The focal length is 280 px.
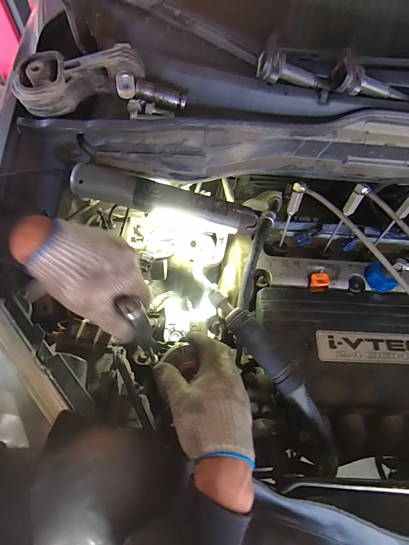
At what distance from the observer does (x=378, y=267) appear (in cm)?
53.3

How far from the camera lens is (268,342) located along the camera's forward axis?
39.4 cm

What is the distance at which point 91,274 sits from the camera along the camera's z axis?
0.28 m

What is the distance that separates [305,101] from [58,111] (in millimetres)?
399

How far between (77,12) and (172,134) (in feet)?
0.84

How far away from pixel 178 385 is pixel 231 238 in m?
0.34

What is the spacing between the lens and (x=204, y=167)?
0.48 m

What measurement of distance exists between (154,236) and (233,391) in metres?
0.32

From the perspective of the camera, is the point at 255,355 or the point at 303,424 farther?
the point at 303,424

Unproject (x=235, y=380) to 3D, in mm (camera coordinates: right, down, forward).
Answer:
(37, 129, 335)

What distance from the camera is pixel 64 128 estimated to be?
1.488 ft

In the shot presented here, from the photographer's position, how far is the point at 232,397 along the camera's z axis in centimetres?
31.3

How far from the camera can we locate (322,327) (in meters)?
0.50

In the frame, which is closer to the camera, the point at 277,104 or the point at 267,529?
the point at 267,529

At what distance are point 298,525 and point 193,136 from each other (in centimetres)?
54.0

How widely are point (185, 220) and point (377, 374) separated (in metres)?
0.44

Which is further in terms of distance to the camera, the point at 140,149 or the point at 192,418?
the point at 140,149

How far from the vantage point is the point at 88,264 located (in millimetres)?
282

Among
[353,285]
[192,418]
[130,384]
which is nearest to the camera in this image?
[192,418]

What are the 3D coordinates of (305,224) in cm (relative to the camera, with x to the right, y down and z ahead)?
(21.6, -10.3, 60.2)

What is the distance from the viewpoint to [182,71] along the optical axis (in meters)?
0.47

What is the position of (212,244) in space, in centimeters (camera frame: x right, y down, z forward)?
(1.6, -5.7, 57.4)

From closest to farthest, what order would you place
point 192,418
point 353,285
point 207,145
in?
point 192,418 → point 207,145 → point 353,285
